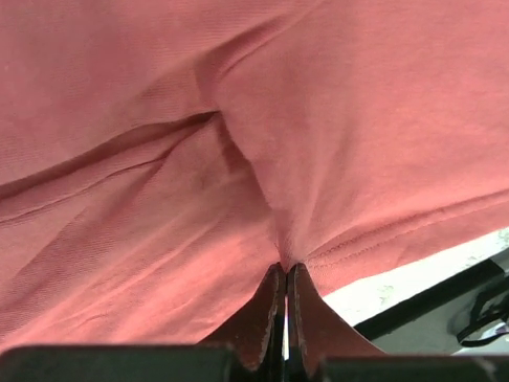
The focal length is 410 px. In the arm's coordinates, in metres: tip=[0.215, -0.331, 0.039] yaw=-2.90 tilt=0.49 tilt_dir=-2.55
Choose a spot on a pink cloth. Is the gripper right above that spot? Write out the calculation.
Pink cloth: at (170, 131)
Going straight down, the gripper lands at: (259, 229)
Offset right in the image ≈ -0.026 m
Offset up in the image ≈ 0.050 m
Image right, in the arm's axes = (cos(yaw), sin(yaw)) = (cos(-2.90), sin(-2.90)) = (-0.971, -0.239)
Image up, in the arm's axes = (-sin(yaw), cos(yaw)) = (0.239, -0.971)
Move = offset right · image right + offset up · image up = -0.026 · (-0.971, -0.239) + 0.050 · (0.239, -0.971) = (0.037, -0.042) m
Target = tip + move = (0.215, -0.331) + (0.037, -0.042) = (0.252, -0.373) m
Length of the move = √(0.037² + (-0.042)²) = 0.056 m
Lined up (within 0.02 m)? 0.056 ≥ 0.02, so no
